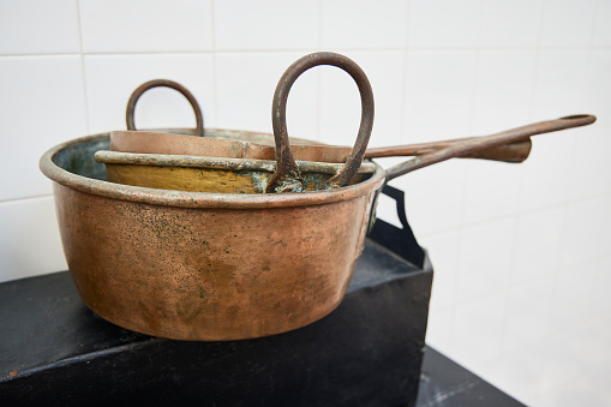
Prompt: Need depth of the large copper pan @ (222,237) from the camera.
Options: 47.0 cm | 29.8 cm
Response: 47.0 cm

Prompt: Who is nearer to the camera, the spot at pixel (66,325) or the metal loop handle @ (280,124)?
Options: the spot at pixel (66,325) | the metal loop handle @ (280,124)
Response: the metal loop handle @ (280,124)

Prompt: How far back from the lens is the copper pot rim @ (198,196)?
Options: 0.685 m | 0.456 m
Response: 0.456 m

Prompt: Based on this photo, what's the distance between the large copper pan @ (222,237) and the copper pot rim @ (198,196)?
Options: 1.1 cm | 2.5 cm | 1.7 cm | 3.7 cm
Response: 3.7 cm

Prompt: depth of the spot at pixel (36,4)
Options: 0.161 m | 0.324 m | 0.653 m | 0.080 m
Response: 0.653 m

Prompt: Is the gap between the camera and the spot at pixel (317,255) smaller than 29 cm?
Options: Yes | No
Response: No

